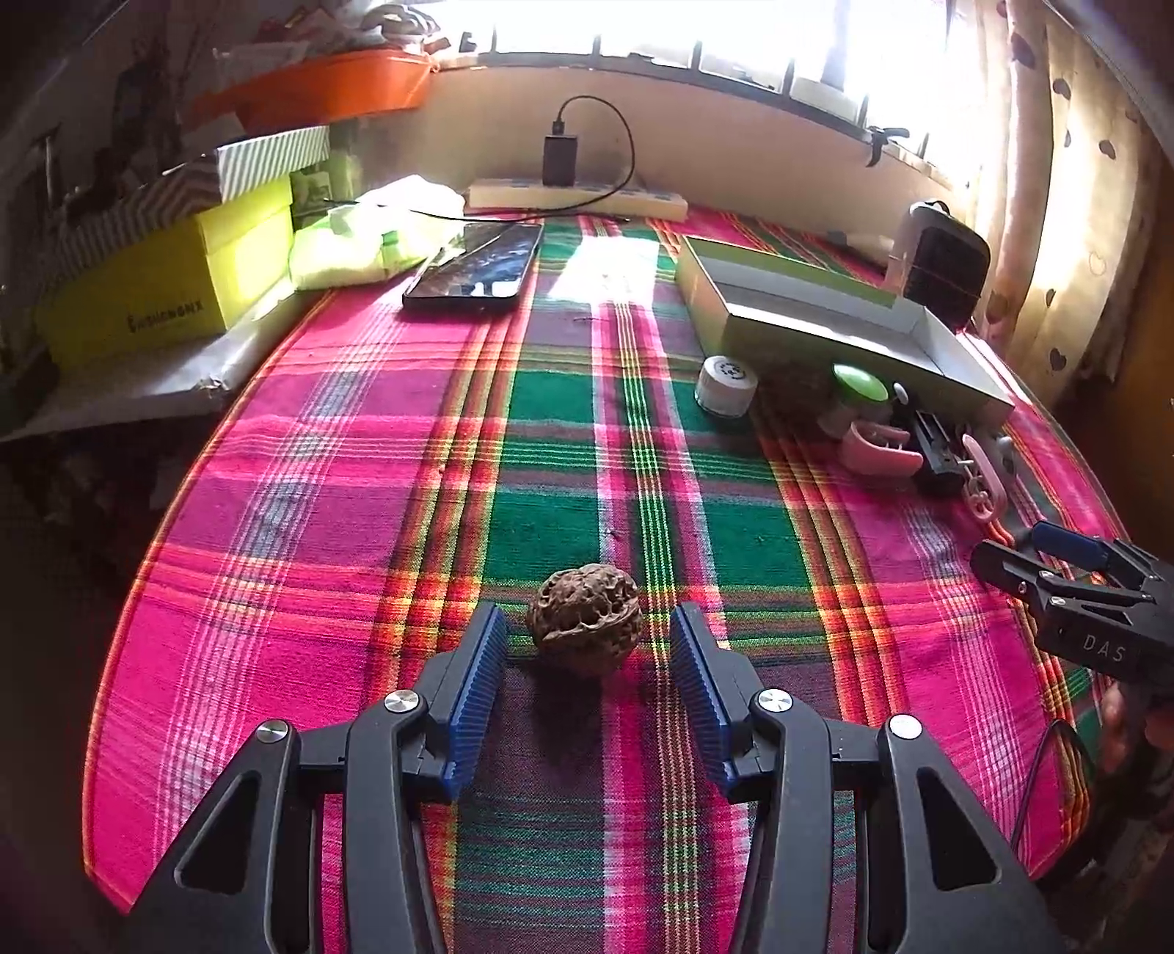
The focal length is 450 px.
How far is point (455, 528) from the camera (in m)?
0.147
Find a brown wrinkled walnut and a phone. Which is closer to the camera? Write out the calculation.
Brown wrinkled walnut: pixel (585, 615), depth ≈ 11.4 cm
Phone: pixel (478, 265), depth ≈ 28.1 cm
Compare the depths: 11.4 < 28.1
Closer to the camera: brown wrinkled walnut
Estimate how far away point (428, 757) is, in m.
0.066
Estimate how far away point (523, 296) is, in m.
0.267
